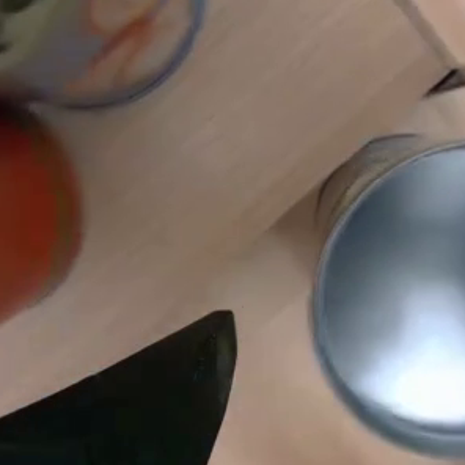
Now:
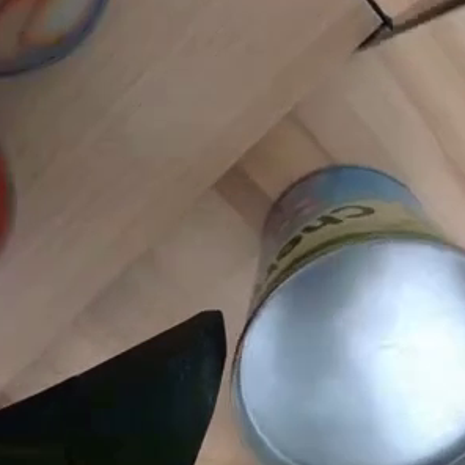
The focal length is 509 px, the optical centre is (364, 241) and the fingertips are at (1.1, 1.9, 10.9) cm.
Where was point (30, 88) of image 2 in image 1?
[112, 122]
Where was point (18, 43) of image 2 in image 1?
[115, 78]
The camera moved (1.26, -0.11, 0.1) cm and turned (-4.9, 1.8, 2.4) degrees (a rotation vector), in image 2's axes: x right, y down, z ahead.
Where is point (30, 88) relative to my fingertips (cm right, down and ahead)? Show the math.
Match in image 1: (112, 122)
Lens distortion: small
With the camera's turn undone = (112, 122) rotated by (4.9, -1.8, -2.4) degrees = (80, 84)
Disparity in x = 80 - 30 = 50 px
Pixels from centre = 80 - 364 = -284 px
Depth = (focal length * move right - pixels from centre * move ahead) / disparity = (509 * 1.26 - (-284) * 0.1) / 50 = (641.34 - (-28.4)) / 50 = 669.74 / 50 = 13.4 cm
Right of the camera = (x - centre x) * depth / focal length = (30 - 364) * 13.4 / 509 = -8.8 cm
Down from the camera = (y - centre y) * depth / focal length = (88 - 241) * 13.4 / 509 = -4.0 cm
From the fingertips = (right, down, depth) - fingertips = (-8.8, -4.0, 13.4) - (1.1, 1.9, 10.9) = (-9.9, -5.9, 2.5) cm
Would closing now pinch that exact spot? no
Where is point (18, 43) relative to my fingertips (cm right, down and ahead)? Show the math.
Match in image 1: (115, 78)
Lens distortion: small
With the camera's turn undone = (115, 78) rotated by (4.9, -1.8, -2.4) degrees = (79, 37)
Disparity in x = 79 - 18 = 61 px
Pixels from centre = 79 - 364 = -285 px
Depth = (focal length * move right - pixels from centre * move ahead) / disparity = (509 * 1.26 - (-285) * 0.1) / 61 = (641.34 - (-28.5)) / 61 = 669.84 / 61 = 11.0 cm
Right of the camera = (x - centre x) * depth / focal length = (18 - 364) * 11.0 / 509 = -7.5 cm
Down from the camera = (y - centre y) * depth / focal length = (43 - 241) * 11.0 / 509 = -4.3 cm
From the fingertips = (right, down, depth) - fingertips = (-7.5, -4.3, 11.0) - (1.1, 1.9, 10.9) = (-8.6, -6.2, 0.1) cm
Would closing now pinch that exact spot? no
